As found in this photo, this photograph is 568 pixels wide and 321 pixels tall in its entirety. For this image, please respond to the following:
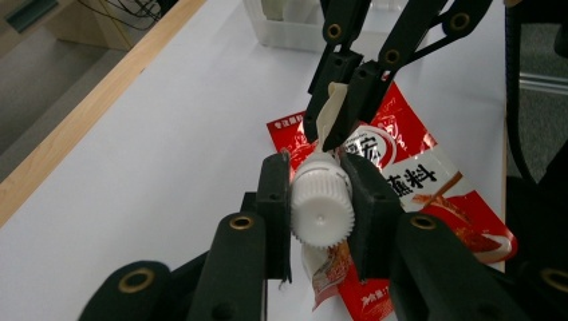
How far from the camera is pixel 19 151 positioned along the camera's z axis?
4.144 feet

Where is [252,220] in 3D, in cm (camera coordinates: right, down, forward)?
(-0.8, 1.5, 7.3)

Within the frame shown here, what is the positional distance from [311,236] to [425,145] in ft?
0.856

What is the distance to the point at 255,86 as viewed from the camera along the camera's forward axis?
0.402m

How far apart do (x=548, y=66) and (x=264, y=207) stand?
150.4cm

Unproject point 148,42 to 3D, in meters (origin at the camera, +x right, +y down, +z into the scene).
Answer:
(-0.252, -0.219, 0.534)

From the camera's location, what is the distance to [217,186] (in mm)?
324

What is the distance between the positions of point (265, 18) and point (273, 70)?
2.85 inches

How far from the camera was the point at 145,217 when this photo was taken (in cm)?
31.5

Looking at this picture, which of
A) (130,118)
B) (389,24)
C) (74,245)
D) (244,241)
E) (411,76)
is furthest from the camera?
(389,24)

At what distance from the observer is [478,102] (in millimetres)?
334

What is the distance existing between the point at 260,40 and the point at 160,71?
0.163 meters

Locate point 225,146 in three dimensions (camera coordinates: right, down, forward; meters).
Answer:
(-0.071, -0.017, 0.352)

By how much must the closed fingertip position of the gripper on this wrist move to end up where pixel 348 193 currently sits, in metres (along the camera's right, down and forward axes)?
(0.010, 0.003, -0.024)

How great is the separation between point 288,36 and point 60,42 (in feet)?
6.312

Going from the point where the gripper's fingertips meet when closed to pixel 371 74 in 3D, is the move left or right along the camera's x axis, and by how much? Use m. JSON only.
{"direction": "right", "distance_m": 0.024}

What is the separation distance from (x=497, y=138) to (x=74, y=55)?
6.548 ft

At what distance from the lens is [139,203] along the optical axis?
0.326 m

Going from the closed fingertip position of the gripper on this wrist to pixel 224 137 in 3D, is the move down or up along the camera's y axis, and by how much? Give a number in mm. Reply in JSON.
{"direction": "up", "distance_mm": 36}

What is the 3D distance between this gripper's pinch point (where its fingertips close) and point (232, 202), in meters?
0.211

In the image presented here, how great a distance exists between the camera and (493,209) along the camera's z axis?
0.877 ft

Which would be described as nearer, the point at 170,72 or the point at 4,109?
the point at 170,72

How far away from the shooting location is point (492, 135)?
308 millimetres

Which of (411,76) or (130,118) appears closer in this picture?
(411,76)

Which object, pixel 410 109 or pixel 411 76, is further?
pixel 411 76

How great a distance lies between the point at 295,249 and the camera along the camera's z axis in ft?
0.905

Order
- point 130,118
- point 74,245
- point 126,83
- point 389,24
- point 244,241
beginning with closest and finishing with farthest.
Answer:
point 244,241 → point 74,245 → point 130,118 → point 389,24 → point 126,83
